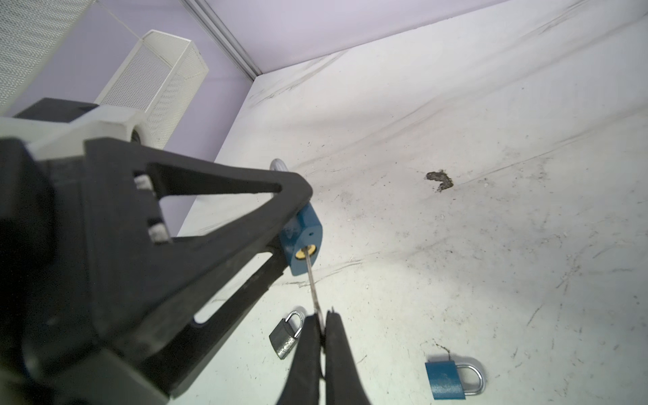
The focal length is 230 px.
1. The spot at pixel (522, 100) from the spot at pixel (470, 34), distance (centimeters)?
about 14 centimeters
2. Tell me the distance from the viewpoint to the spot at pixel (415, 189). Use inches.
about 11 inches
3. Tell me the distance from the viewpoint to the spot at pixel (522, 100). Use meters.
about 0.26 meters
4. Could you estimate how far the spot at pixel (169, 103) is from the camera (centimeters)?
about 40 centimeters
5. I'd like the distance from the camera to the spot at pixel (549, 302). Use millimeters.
about 185 millimeters
